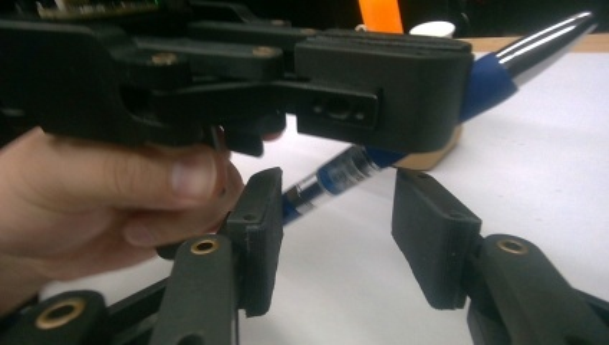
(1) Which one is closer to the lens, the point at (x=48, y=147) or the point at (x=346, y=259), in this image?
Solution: the point at (x=48, y=147)
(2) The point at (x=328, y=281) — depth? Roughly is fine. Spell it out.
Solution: nineteen centimetres
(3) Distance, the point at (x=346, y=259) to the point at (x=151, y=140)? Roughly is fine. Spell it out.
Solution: sixteen centimetres
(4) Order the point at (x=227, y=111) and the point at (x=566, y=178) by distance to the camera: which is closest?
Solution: the point at (x=227, y=111)
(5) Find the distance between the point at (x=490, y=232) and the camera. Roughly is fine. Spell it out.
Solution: eighteen centimetres
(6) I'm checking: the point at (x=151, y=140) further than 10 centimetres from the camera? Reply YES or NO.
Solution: NO
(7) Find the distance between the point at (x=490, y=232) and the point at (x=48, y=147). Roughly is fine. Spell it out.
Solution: twenty-one centimetres
